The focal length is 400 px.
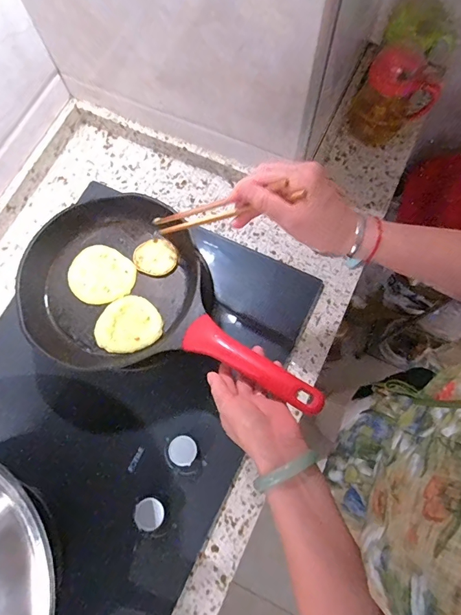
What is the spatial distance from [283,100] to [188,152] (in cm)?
22.5

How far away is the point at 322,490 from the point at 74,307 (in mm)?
405

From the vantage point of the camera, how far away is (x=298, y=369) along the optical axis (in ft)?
2.008

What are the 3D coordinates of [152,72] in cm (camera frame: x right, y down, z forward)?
(-11.2, -33.8, 57.0)

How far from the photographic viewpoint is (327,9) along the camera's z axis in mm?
386

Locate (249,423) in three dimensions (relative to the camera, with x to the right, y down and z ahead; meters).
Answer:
(0.019, 0.113, 0.385)

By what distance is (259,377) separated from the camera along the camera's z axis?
1.509 feet

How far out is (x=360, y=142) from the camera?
725 mm

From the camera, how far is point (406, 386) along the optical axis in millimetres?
485

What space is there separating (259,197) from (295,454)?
246 millimetres

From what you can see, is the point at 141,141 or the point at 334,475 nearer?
the point at 334,475

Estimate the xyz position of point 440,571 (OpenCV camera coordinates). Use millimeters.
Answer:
(124, 157, 234)

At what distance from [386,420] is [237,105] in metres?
0.462

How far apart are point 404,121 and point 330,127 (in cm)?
12.8

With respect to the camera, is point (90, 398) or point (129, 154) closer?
point (90, 398)

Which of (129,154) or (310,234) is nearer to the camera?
(310,234)

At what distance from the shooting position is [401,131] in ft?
2.335

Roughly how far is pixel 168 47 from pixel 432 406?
527 mm

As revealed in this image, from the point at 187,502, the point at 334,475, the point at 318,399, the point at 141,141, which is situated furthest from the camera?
the point at 141,141

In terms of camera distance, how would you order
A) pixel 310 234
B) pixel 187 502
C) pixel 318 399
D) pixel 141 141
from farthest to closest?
pixel 141 141, pixel 187 502, pixel 318 399, pixel 310 234

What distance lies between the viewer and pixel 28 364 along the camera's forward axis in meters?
0.620

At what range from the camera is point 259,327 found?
2.068 ft

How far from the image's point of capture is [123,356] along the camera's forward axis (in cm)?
53.4
